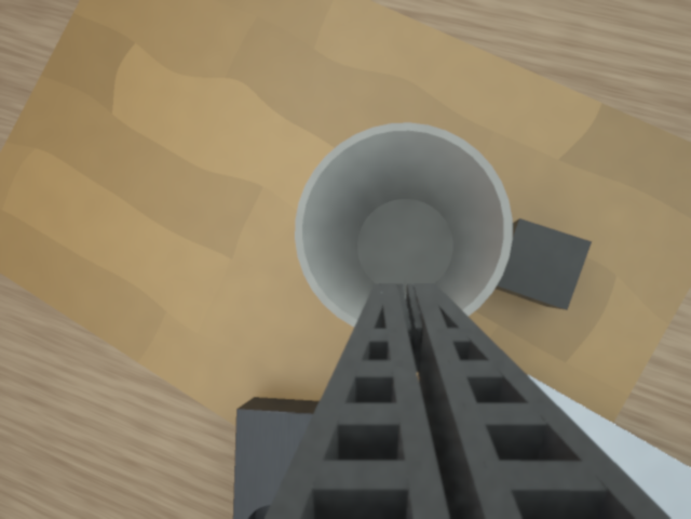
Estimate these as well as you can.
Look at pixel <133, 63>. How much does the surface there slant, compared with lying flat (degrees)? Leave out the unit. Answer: 0
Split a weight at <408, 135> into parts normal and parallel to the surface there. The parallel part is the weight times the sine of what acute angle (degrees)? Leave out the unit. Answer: 79
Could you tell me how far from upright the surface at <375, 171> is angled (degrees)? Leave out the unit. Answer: 9
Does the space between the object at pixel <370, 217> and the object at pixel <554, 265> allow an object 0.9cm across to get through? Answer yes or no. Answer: yes
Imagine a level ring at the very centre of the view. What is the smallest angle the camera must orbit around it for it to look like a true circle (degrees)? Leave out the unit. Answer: 9
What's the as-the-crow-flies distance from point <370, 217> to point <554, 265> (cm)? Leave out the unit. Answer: 9.5
